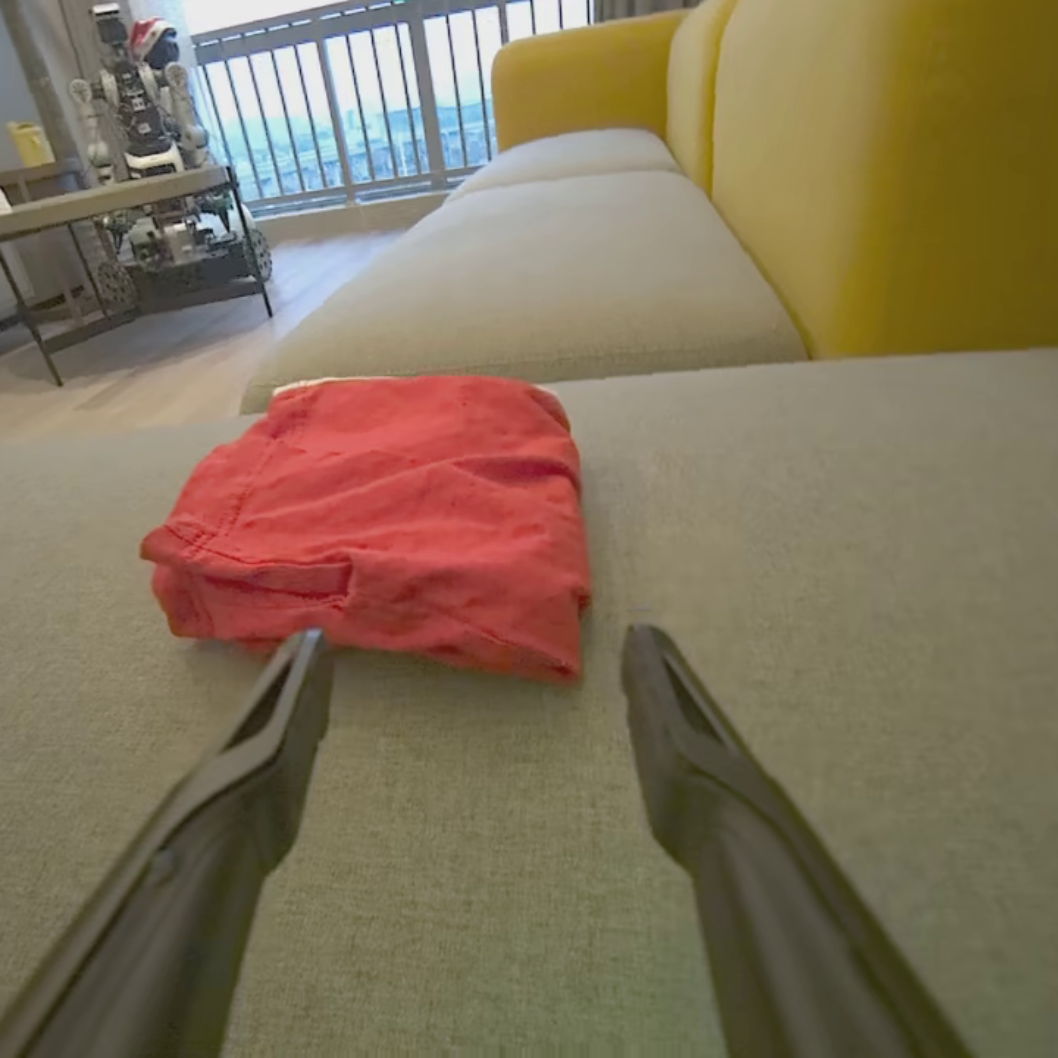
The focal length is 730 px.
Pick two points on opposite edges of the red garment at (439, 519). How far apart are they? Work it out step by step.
Real size ≈ 16.0 cm
Edge pixels: (184, 489), (584, 536)
Size in pixels = sqrt((584 - 184)^2 + (536 - 489)^2) = 403 px
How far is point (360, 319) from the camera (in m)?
0.77
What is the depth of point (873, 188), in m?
0.54
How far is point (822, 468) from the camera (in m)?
0.32
